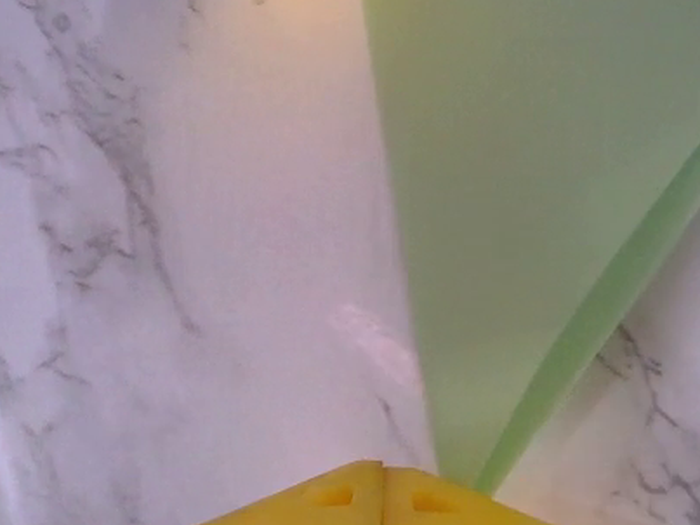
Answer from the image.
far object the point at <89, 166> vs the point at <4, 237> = The point at <4, 237>
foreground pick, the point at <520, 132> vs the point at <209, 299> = The point at <520, 132>
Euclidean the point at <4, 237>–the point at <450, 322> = 11.8 cm
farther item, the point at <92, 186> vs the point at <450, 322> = The point at <92, 186>
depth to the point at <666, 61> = 7.5 cm
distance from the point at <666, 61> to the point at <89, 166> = 11.1 cm
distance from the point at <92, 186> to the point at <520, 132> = 9.2 cm
